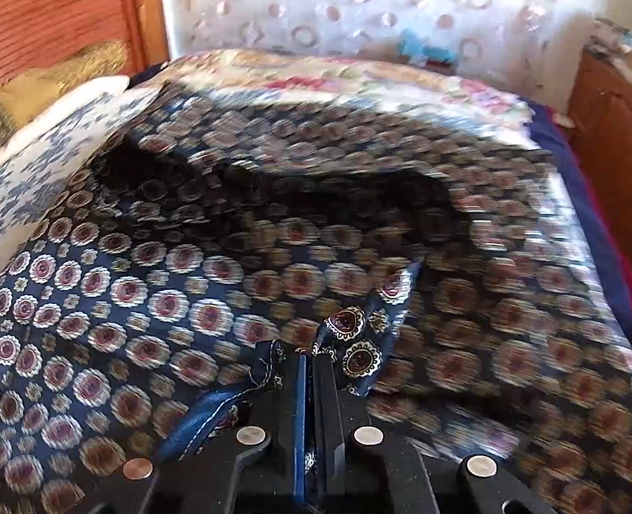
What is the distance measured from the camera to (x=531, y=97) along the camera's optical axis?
5.666 ft

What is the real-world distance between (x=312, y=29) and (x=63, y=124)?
5.909 ft

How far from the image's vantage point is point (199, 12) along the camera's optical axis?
1814mm

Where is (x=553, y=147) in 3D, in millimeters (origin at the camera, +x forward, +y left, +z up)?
(972, -763, 357)

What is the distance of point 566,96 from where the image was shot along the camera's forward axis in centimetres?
164.6

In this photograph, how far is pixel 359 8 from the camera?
65.18 inches

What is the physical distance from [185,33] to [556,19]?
218.4 centimetres

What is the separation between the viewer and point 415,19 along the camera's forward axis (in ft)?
5.34

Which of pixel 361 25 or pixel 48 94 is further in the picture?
pixel 361 25

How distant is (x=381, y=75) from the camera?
3.993 ft

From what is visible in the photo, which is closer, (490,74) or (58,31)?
(58,31)

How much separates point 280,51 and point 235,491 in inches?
88.41

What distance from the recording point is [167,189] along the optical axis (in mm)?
200

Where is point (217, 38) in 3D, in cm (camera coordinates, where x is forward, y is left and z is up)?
(192.4, 58.9, 134.2)

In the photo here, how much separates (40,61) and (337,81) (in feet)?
3.13

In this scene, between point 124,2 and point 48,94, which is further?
point 124,2

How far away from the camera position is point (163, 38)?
188.1cm
